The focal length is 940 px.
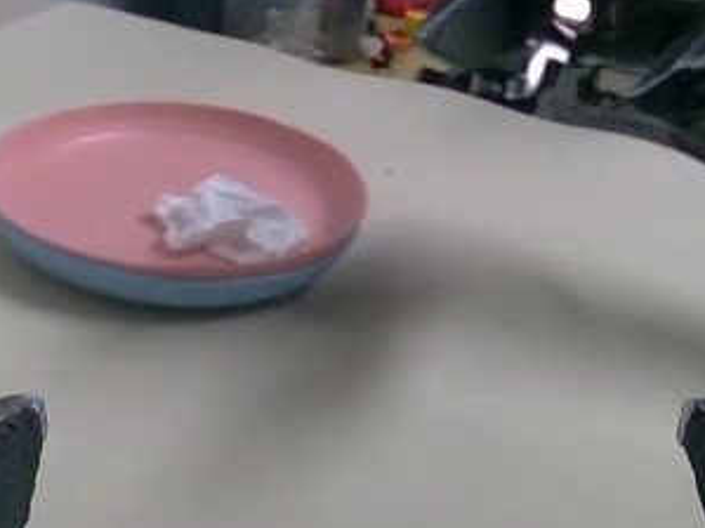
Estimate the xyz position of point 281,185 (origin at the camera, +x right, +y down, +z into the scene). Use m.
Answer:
(-0.039, -0.043, 0.509)

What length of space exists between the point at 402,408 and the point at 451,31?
0.143 meters

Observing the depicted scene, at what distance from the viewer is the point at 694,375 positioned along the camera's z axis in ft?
1.419

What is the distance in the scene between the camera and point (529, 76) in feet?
1.158

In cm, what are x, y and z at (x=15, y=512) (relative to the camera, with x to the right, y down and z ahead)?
(-3.4, 2.5, 8.9)

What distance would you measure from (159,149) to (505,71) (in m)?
0.236

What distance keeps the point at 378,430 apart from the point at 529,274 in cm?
17.2

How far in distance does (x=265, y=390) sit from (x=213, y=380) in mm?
21

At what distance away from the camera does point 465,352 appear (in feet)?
1.356

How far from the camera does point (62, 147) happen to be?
19.75 inches

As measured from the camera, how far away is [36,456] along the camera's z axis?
0.099 metres

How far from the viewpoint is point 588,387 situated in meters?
0.406

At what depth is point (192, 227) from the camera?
1.482 ft

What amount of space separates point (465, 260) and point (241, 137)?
14.9cm

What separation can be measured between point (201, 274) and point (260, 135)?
0.558 feet

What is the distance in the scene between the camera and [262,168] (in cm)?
52.2

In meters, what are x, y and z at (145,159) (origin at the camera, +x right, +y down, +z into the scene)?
(-0.115, -0.058, 0.513)

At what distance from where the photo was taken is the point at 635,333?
459mm
